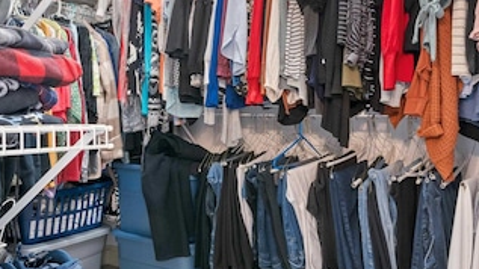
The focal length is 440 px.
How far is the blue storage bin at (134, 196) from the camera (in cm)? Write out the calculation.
Edges: (130, 163), (134, 234)
Real span ≈ 36.3 cm
Span in pixels = √((134 − 130)² + (234 − 163)²) = 71 px
Depth = focal length × real span ÷ span in pixels = 440 × 36.3 ÷ 71 = 225.0 cm
